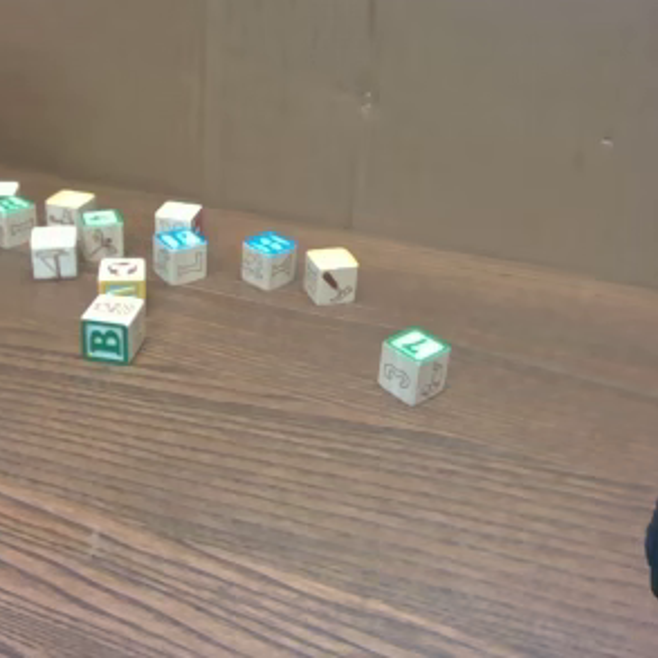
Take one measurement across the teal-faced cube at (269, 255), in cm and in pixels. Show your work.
True span ~ 4.2 cm
Opposite edges: (269, 232), (269, 288)
Span in the image = 288 - 232 = 56 px
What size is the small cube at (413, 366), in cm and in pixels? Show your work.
True span ~ 4.3 cm
Opposite edges: (408, 402), (419, 329)
Span in the image = sqrt((419 - 408)**2 + (402 - 329)**2) = 74 px
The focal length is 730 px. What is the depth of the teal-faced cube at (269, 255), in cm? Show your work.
Depth = focal length * true span / span in the image = 730 * 4.2 / 56 = 54.8 cm
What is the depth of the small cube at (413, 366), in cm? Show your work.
Depth = focal length * true span / span in the image = 730 * 4.3 / 74 = 42.4 cm
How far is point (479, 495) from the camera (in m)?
0.363
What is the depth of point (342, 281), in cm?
51.9
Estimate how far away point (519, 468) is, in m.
0.383
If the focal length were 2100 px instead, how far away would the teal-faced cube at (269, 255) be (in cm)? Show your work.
Depth = focal length * true span / span in the image = 2100 * 4.2 / 56 = 157.5 cm
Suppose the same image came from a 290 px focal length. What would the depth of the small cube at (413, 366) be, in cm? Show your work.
Depth = focal length * true span / span in the image = 290 * 4.3 / 74 = 16.9 cm
